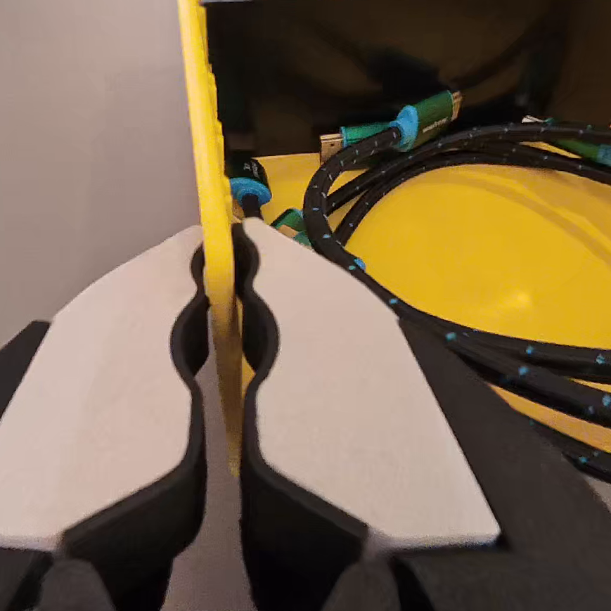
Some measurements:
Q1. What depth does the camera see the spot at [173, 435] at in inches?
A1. It's roughly 2.9 inches from the lens.

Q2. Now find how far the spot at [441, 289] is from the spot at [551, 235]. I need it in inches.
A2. That's roughly 2.3 inches.

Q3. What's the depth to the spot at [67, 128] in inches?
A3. 12.0 inches or so.

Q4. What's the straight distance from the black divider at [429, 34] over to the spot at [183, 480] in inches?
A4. It comes to 8.1 inches.

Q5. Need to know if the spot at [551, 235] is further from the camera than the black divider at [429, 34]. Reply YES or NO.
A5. YES

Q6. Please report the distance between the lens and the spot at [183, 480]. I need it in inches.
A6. Roughly 2.7 inches from the viewpoint.

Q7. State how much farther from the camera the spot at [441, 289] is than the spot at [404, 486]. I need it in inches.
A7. Roughly 6.4 inches farther from the camera.

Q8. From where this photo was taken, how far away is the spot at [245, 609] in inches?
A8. Somewhere near 8.0 inches.

